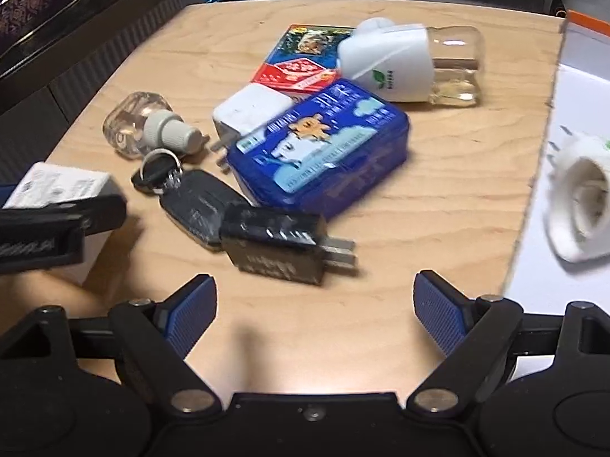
In terms of the image's left and right, which way does the white charger cube near (x=46, y=184) go to reach the blue tin near (x=319, y=157)?
=> right
Is the blue tin near (x=319, y=157) small enough across to fit between gripper fingers set to 0.03m? Write 1 for yes and 0 for no.
=> 0
